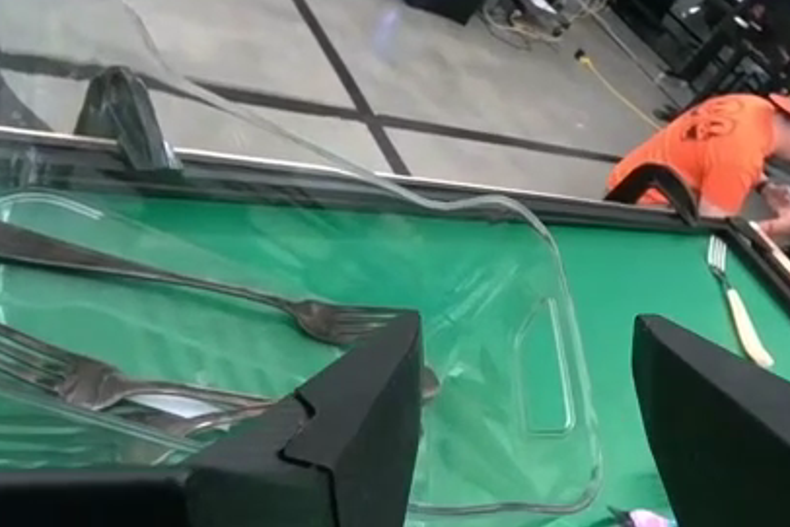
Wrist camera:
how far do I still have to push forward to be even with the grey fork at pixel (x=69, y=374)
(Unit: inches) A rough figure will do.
approximately 4 inches
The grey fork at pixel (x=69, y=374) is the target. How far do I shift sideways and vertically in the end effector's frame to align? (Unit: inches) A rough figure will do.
7 inches to the left, 3 inches down
